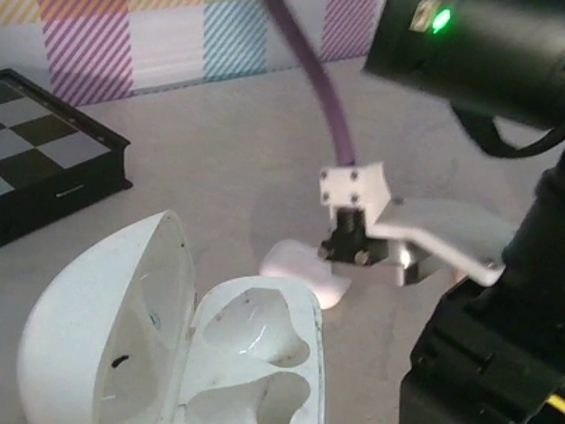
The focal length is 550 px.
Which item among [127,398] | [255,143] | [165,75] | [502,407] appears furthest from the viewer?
[165,75]

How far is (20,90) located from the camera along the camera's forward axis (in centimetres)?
48.3

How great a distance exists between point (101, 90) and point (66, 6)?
91 mm

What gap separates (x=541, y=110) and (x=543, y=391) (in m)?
0.081

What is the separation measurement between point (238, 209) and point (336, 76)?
12.32 inches

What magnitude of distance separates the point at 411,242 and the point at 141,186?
29.0 cm

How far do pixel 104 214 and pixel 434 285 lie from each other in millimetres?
253

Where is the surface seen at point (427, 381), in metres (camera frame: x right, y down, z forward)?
(0.051, 0.060, 0.194)

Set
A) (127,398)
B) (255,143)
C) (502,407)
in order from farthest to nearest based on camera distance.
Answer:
1. (255,143)
2. (502,407)
3. (127,398)

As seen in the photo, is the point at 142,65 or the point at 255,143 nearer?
the point at 255,143

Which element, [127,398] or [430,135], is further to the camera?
[430,135]

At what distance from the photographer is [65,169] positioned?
0.393m

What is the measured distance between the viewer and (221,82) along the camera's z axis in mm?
643

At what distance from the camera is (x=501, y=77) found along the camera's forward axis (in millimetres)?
153

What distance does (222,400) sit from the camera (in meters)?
0.071

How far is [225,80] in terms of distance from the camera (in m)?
0.649

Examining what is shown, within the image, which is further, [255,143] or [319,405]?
[255,143]

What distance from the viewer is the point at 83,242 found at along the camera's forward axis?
39.2cm

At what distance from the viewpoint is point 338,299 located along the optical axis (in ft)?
1.193

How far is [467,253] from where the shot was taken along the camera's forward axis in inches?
7.89

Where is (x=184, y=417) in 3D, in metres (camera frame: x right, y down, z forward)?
(-0.012, 0.026, 0.067)

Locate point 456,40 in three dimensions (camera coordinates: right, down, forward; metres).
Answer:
(0.045, -0.045, 0.151)

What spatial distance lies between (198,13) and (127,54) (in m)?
0.092
